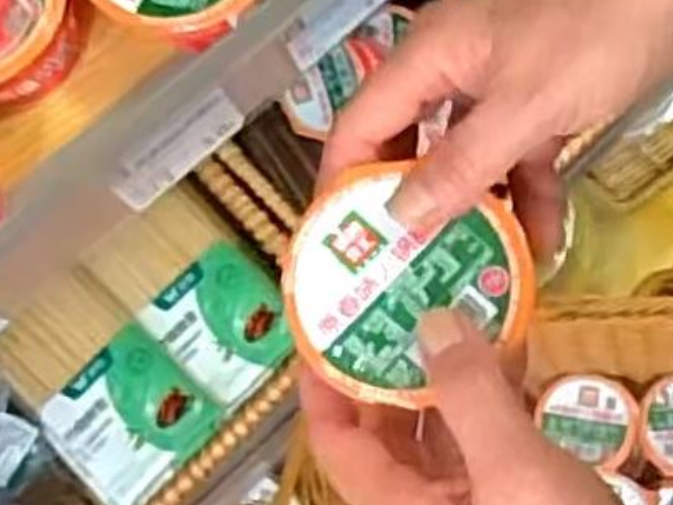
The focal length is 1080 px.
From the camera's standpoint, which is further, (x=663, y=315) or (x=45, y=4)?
(x=663, y=315)

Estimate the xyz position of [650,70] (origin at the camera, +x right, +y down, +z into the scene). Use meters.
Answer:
(0.092, -0.054, 0.307)

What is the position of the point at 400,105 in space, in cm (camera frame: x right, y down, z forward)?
(2.0, -4.6, 33.9)

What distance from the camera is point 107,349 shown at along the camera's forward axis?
0.760 m

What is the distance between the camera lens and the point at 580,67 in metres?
0.306

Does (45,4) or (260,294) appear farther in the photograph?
(260,294)

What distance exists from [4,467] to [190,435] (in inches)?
4.69

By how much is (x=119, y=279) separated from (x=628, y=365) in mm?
377

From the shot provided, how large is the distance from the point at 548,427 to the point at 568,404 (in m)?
0.023

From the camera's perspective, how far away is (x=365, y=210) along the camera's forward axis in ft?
1.134

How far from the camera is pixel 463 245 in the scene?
13.42 inches

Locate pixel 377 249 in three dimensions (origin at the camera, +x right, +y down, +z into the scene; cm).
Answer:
(1.4, -0.1, 34.4)

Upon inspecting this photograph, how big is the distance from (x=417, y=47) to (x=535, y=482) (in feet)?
0.442

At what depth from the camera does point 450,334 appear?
323mm

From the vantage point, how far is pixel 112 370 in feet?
2.479

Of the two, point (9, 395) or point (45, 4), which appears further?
point (9, 395)

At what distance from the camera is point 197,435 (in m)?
0.741

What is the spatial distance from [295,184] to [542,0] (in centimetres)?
47.8

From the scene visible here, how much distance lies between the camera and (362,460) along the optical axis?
1.101ft

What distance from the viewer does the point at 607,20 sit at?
302mm

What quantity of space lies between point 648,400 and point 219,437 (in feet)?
1.037
